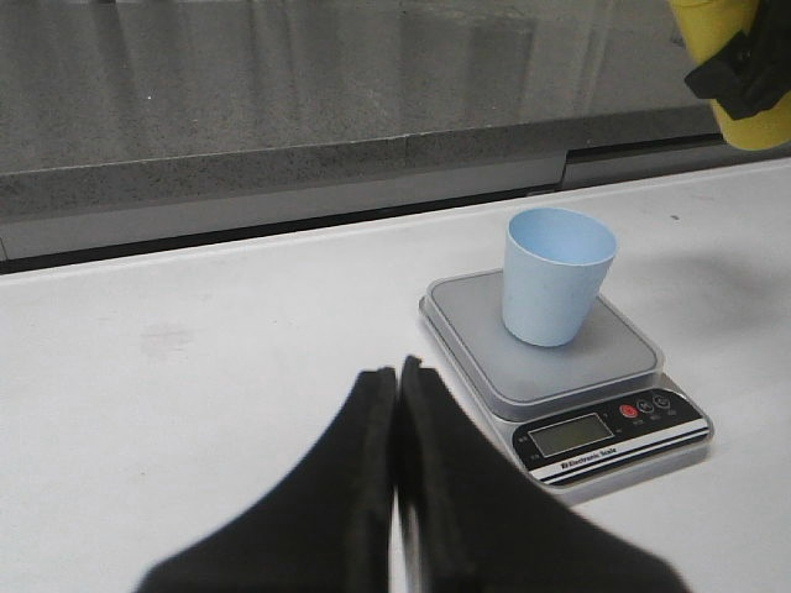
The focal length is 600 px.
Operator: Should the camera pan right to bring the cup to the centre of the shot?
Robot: yes
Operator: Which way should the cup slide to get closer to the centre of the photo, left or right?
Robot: left
